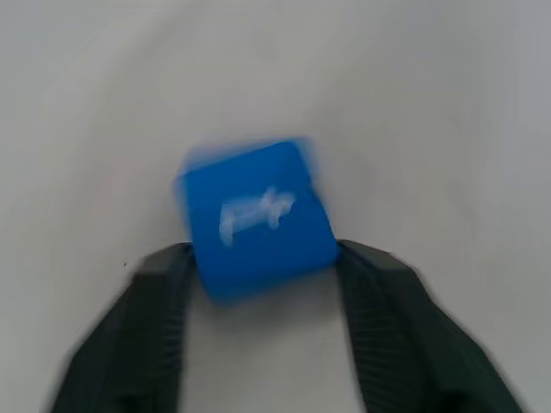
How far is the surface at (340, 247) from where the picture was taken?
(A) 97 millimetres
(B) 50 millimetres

A

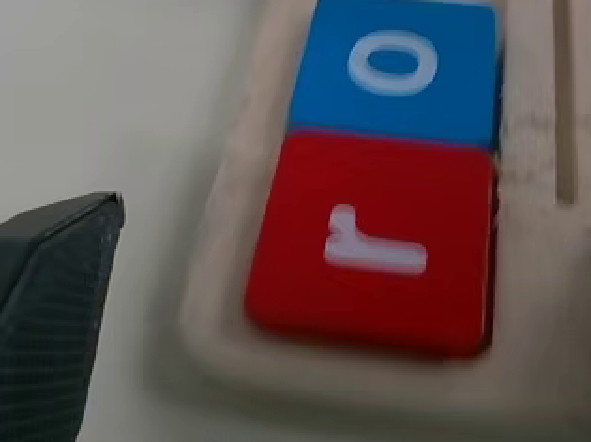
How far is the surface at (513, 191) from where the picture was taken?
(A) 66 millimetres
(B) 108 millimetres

B

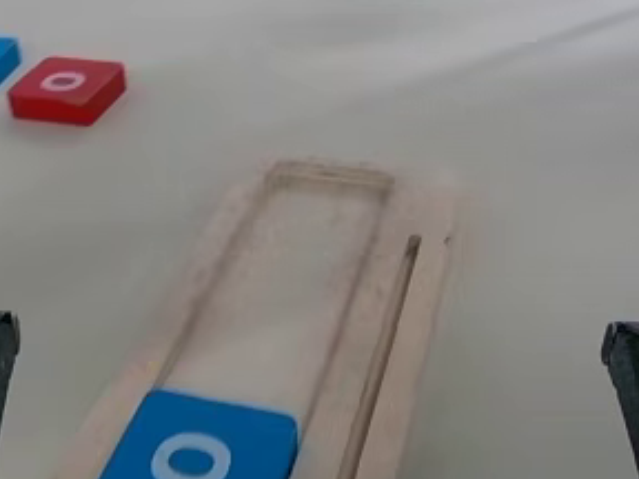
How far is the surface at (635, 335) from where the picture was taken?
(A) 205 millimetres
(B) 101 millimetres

B

